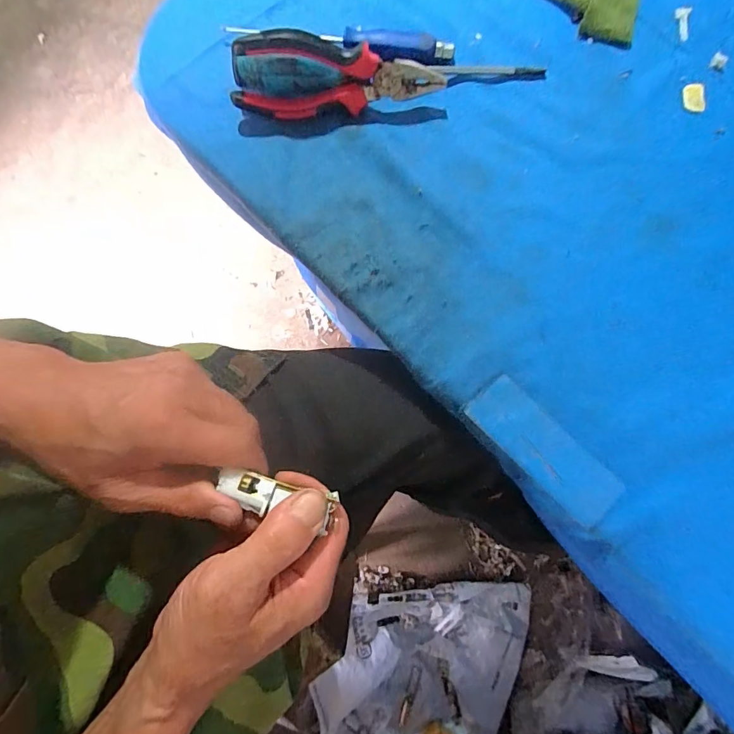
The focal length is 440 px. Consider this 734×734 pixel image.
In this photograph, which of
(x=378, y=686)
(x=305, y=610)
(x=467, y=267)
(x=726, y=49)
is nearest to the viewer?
(x=305, y=610)

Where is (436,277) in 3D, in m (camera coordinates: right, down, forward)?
(0.052, -0.068, 0.332)

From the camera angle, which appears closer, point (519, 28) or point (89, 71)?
point (519, 28)

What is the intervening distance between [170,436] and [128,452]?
22 millimetres

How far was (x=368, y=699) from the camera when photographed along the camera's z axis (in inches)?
31.11

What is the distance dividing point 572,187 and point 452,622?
0.80m

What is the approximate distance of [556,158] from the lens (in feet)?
1.17

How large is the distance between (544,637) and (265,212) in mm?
926

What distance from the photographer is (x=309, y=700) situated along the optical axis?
2.528ft

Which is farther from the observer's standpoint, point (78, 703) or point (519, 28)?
point (519, 28)

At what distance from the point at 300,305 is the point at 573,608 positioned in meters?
0.83

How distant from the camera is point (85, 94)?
1.15 m

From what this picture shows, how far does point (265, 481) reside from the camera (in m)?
0.25

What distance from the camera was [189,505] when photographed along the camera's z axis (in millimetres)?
237

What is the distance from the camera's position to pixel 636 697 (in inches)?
29.97

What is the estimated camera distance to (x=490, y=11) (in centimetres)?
38.2

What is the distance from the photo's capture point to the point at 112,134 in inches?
42.11

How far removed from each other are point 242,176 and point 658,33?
37.2 cm

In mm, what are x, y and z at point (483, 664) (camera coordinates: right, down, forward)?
(221, 564, 835)

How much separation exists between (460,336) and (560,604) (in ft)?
2.60

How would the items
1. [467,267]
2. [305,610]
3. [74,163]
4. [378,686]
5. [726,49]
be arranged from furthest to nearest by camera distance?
[74,163]
[378,686]
[726,49]
[467,267]
[305,610]

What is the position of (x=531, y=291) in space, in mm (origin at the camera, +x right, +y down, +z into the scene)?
(125, -57, 333)

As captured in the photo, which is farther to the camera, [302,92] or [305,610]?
[302,92]
